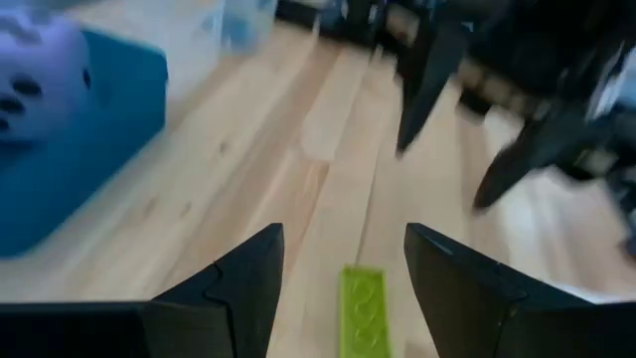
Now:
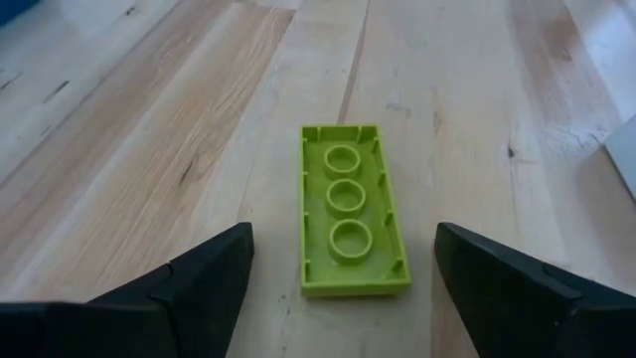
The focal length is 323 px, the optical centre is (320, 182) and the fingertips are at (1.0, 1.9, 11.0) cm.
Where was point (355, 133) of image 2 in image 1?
[371, 274]
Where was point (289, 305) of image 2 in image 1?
out of view
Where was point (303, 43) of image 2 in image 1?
[336, 192]
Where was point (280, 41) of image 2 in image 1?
[321, 190]
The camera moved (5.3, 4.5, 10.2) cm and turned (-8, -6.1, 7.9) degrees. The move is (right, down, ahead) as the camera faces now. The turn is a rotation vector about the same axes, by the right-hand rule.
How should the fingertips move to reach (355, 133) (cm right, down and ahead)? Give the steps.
Same point in image 1: (371, 274)
Lens distortion: small
Without the rotation = (371, 274) rotated by (8, 6.1, -7.9) degrees = (414, 218)
Disparity in y = 218 − 133 = 85 px
Pixels from centre = 218 − 182 = 36 px
Depth = (focal length × move down − pixels from centre × move ahead) ÷ disparity = (323 × 4.5 − 36 × 10.2) ÷ 85 = (1453.5 − 367.2) ÷ 85 = 1086.3 ÷ 85 = 12.8 cm
Right of the camera = (x − centre x) × depth ÷ focal length = (355 − 320) × 12.8 ÷ 323 = 1.4 cm
Down from the camera = (y − centre y) × depth ÷ focal length = (133 − 182) × 12.8 ÷ 323 = -1.9 cm
Offset = (right, down, depth) − fingertips = (1.4, -1.9, 12.8) − (1.0, 1.9, 11.0) = (0.4, -3.8, 1.8) cm
Between the fingers? no
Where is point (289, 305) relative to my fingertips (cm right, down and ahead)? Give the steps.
Same point in image 1: out of view, so can't triangulate
Estimated depth ≈ 10.0 cm
Right of the camera = (x − centre x) × depth ÷ focal length = (289 − 320) × 10.0 ÷ 323 = -1.0 cm
Down from the camera = (y − centre y) × depth ÷ focal length = (305 − 182) × 10.0 ÷ 323 = 3.8 cm
Offset = (right, down, depth) − fingertips = (-1.0, 3.8, 10.0) − (1.0, 1.9, 11.0) = (-2.0, 1.9, -1.0) cm
Between the fingers? maybe
